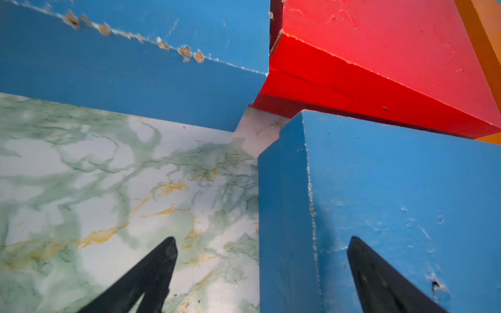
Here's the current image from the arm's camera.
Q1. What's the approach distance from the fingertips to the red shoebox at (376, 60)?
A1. 5.3 inches

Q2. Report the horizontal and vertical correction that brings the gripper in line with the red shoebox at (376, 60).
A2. 4.7 inches right, 3.2 inches up

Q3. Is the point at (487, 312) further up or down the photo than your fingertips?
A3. down

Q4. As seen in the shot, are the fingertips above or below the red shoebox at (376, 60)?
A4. below

